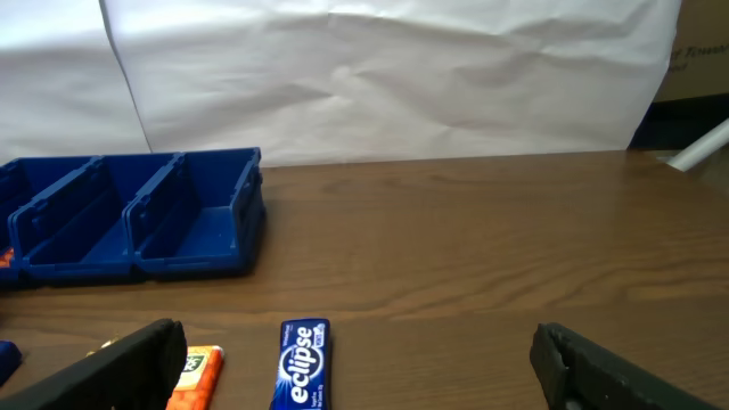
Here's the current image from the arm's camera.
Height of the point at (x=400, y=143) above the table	3.0 centimeters
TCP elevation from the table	17.3 centimeters
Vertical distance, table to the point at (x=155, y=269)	2.7 centimeters
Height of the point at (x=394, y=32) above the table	19.7 centimeters
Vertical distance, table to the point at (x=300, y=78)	14.0 centimeters
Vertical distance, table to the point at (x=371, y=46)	17.9 centimeters
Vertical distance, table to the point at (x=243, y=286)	0.0 centimeters
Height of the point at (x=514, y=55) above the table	16.1 centimeters
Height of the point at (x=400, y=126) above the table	5.9 centimeters
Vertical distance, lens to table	25.0 centimeters
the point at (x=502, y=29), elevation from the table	19.6 centimeters
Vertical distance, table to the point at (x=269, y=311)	0.0 centimeters
